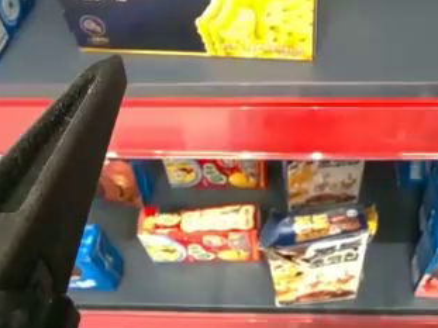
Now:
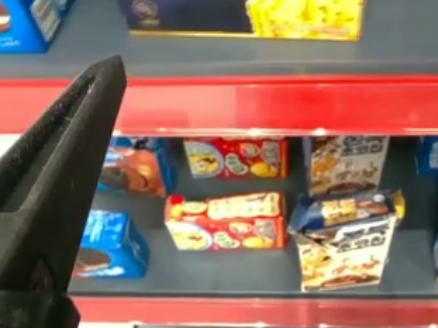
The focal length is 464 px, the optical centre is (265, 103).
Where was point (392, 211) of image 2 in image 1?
[364, 228]
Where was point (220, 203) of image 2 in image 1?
[194, 215]
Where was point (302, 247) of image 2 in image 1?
[273, 262]
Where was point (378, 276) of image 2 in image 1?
[353, 291]
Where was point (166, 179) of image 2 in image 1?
[143, 189]
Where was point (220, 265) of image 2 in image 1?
[194, 278]
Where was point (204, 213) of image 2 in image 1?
[178, 225]
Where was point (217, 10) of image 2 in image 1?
[166, 28]
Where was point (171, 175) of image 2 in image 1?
[147, 185]
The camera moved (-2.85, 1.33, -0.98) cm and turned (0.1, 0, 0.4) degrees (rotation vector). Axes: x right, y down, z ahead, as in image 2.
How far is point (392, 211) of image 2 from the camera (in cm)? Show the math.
Same point in image 1: (364, 228)
Lens distortion: small
With the camera's turn undone = (364, 228) rotated by (-0.1, 0, -0.4) degrees = (365, 228)
Shift in x = 365 - 392 = -27 px
Pixels from centre = 365 - 265 = 100 px
Depth = (focal length × move right - pixels from centre × move ahead) / shift = (464 × (-2.85) - 100 × (-0.98)) / (-27) = (-1322.4 - (-98)) / (-27) = -1224.4 / (-27) = 45.3 cm
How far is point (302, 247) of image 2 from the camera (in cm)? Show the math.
Same point in image 1: (273, 262)
Lens distortion: small
With the camera's turn undone = (273, 262) rotated by (-0.1, 0, -0.4) degrees = (274, 263)
Shift in x = 274 - 302 = -28 px
Pixels from centre = 274 - 265 = 9 px
Depth = (focal length × move right - pixels from centre × move ahead) / shift = (464 × (-2.85) - 9 × (-0.98)) / (-28) = (-1322.4 - (-8.82)) / (-28) = -1313.58 / (-28) = 46.9 cm
